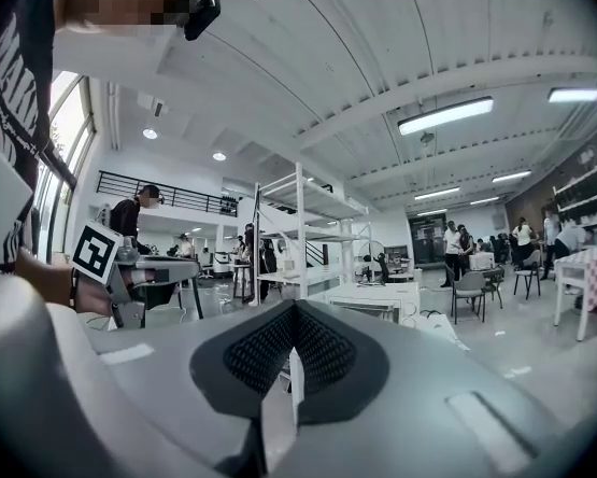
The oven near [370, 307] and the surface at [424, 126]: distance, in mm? 2020 millimetres.
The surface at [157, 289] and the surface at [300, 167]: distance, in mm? 1326 millimetres.
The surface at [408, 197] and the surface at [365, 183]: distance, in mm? 2145 millimetres.
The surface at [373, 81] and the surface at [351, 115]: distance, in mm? 478 millimetres.
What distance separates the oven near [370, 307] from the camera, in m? 0.640 metres.
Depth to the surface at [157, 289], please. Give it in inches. 8.0 inches.
